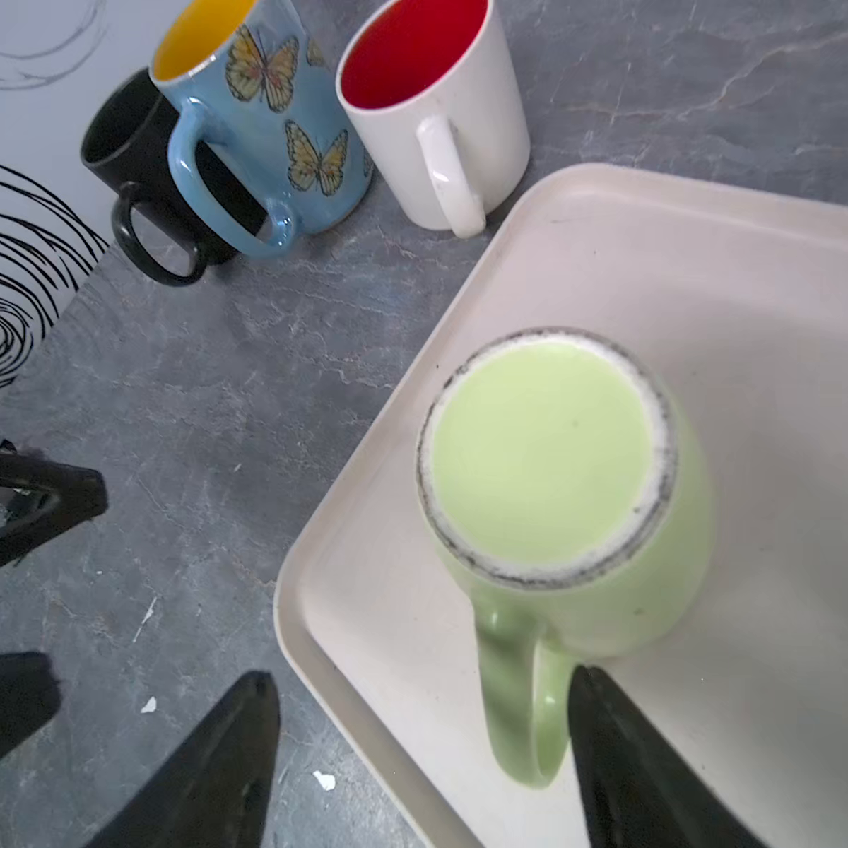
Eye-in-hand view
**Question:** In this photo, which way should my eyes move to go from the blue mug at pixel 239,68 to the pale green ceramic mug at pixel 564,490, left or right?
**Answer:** right

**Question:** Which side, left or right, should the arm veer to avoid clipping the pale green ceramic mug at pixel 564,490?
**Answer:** left

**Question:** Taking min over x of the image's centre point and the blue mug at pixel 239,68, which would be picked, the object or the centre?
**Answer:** the object

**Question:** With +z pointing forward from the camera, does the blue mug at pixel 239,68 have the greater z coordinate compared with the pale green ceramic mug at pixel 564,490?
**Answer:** yes

